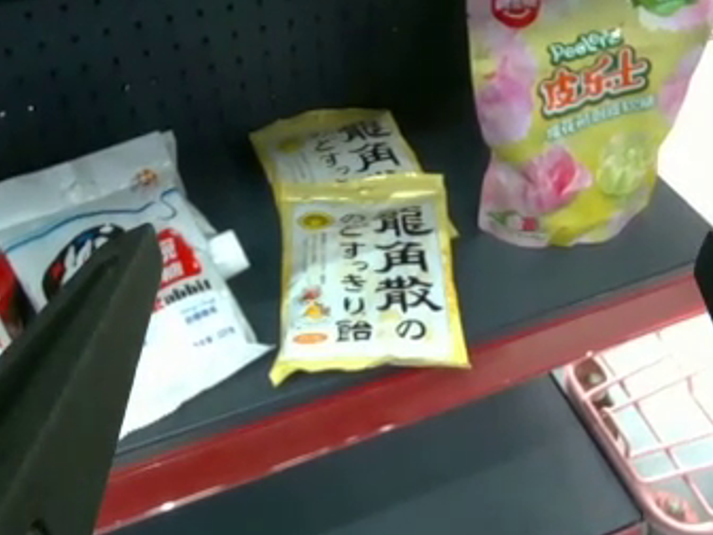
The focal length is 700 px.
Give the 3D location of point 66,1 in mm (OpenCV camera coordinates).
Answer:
(-211, -194, 517)

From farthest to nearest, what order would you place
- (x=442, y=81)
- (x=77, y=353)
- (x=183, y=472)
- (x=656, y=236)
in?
(x=442, y=81)
(x=656, y=236)
(x=183, y=472)
(x=77, y=353)

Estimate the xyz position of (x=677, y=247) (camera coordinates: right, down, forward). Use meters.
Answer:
(0.257, -0.015, 0.546)

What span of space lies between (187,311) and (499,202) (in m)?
0.245

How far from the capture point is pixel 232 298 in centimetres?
48.7

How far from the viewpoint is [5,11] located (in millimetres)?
507

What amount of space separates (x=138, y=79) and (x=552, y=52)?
1.076 ft

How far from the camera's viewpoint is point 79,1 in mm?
520

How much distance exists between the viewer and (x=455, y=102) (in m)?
0.676

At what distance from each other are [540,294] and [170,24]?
13.98 inches

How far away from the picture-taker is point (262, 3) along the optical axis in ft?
1.867

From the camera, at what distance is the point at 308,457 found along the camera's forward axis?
46.0cm

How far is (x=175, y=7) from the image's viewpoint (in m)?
0.547

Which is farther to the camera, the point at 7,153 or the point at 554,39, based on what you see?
the point at 7,153

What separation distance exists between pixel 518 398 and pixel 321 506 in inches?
11.25

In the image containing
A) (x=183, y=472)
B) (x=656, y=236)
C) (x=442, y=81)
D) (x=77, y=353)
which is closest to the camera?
(x=77, y=353)

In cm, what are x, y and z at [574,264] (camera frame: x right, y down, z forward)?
(16.9, -0.2, 53.6)

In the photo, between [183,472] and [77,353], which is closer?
[77,353]

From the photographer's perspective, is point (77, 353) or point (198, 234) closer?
point (77, 353)

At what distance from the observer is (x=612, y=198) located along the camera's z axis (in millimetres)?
527

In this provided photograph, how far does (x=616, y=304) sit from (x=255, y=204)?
299 mm

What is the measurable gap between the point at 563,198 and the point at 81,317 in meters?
0.458

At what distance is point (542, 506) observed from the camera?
795 mm
